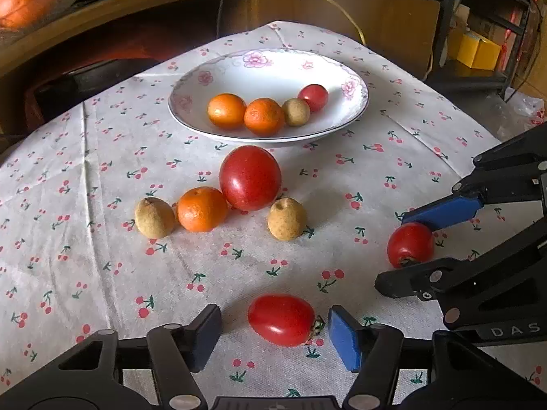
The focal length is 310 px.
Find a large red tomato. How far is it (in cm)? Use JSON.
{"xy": [250, 178], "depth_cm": 18.1}
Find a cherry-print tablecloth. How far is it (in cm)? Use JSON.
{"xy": [74, 253], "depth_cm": 18.9}
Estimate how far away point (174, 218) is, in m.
0.190
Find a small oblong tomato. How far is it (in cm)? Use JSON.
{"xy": [281, 320], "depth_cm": 13.7}
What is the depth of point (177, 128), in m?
0.269
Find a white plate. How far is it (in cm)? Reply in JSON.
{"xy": [342, 80], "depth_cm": 27.2}
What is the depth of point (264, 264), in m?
0.186
